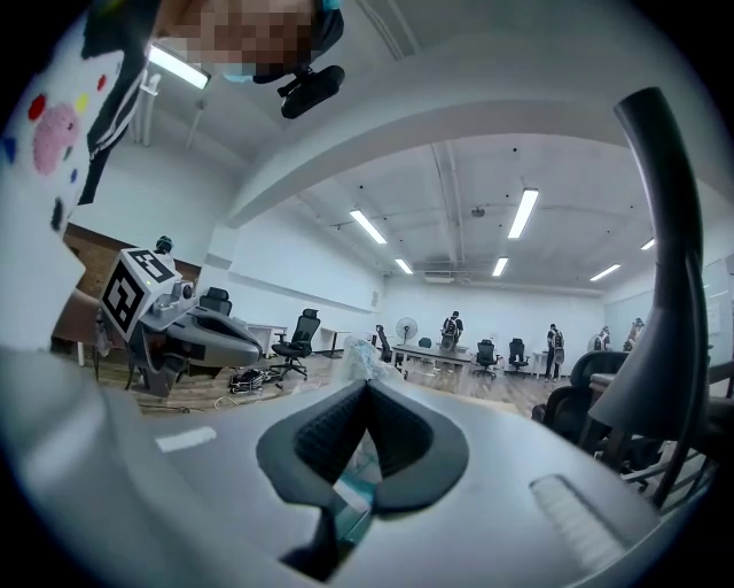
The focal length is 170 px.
depth reading for pixel (426, 316): 5.54m
depth reading for pixel (439, 324): 5.30m
depth reading for pixel (525, 335): 4.00m
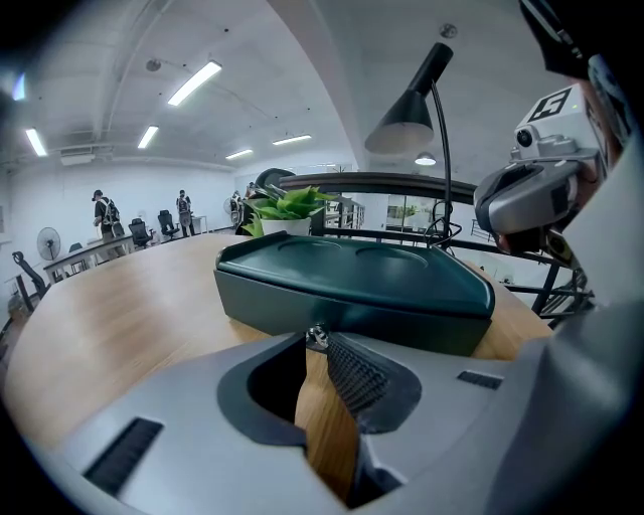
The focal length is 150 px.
depth reading for pixel (187, 241): 0.57m
depth reading for pixel (444, 304): 0.08m
depth reading for pixel (209, 323): 0.15m
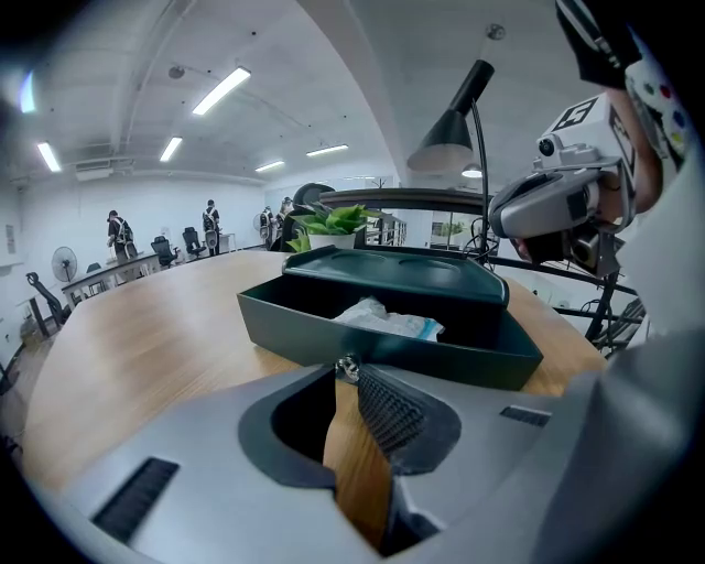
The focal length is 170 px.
depth reading for pixel (261, 175): 4.84m
depth reading for pixel (201, 269): 0.48m
depth reading for pixel (469, 291): 0.13m
